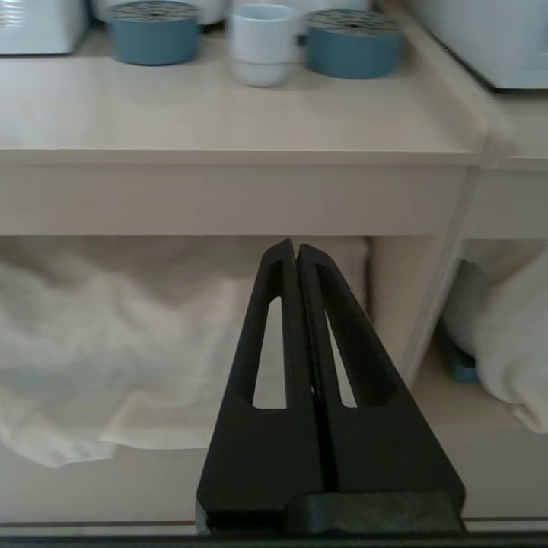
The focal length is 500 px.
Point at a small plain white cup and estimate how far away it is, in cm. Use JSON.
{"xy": [262, 43], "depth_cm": 53.3}
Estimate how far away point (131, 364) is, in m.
0.781
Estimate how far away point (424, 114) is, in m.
0.520
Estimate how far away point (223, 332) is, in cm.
74.2
